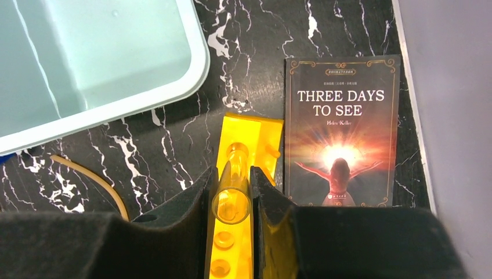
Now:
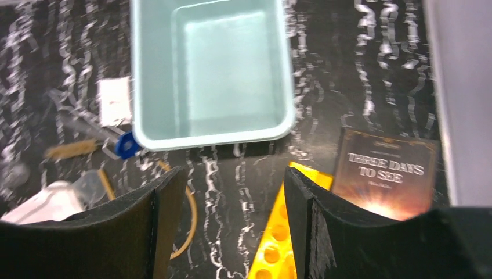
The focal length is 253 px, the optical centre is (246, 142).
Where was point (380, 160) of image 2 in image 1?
[335, 92]
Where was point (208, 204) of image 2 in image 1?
[137, 194]
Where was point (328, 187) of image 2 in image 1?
[277, 140]
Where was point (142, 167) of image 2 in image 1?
[33, 169]
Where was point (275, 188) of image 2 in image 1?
[214, 155]
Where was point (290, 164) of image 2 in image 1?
[227, 120]
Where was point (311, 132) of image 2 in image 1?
[247, 74]
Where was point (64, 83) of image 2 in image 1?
out of view
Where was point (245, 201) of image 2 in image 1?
[182, 180]
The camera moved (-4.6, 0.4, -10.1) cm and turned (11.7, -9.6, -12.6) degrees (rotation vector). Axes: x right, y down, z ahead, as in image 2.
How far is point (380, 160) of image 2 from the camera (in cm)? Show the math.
Match in image 1: (335, 92)
Lens distortion: small
Corrected for the turn = (335, 92) rotated by (-11.7, 9.6, 12.6) degrees = (388, 169)
Parallax in y = 169 - 160 = 9 px, too small to triangulate
Depth by eye ≈ 41.1 cm
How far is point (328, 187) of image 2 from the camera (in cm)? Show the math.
Match in image 1: (277, 140)
Lens distortion: small
Corrected for the turn = (277, 140) rotated by (-11.7, 9.6, 12.6) degrees = (316, 205)
Parallax in y = 205 - 187 = 18 px
Pixels from centre = 205 - 142 = 63 px
Depth = (focal length · move down - pixels from centre · move ahead) / parallax = (253 · 0.4 - 63 · (-10.1)) / 18 = (101.2 - (-636.3)) / 18 = 737.5 / 18 = 41.0 cm
